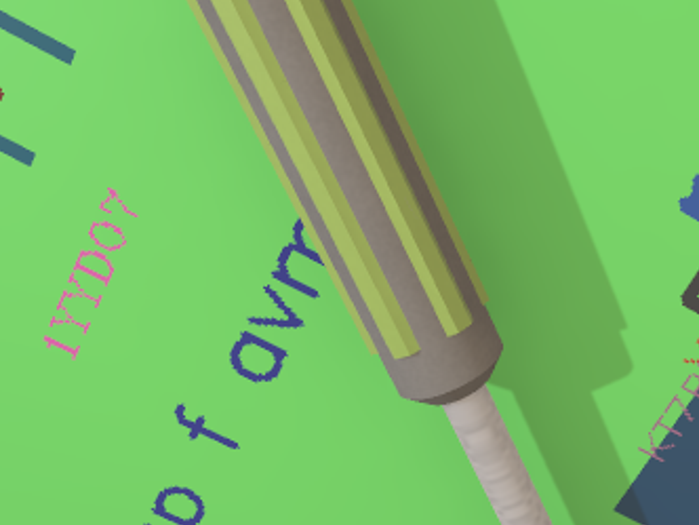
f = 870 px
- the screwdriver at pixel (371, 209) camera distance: 10.9 cm
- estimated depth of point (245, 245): 13.0 cm
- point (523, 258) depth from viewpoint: 12.5 cm
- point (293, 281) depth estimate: 13.1 cm
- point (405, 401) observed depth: 13.4 cm
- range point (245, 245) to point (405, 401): 3.4 cm
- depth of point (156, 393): 13.9 cm
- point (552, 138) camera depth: 12.0 cm
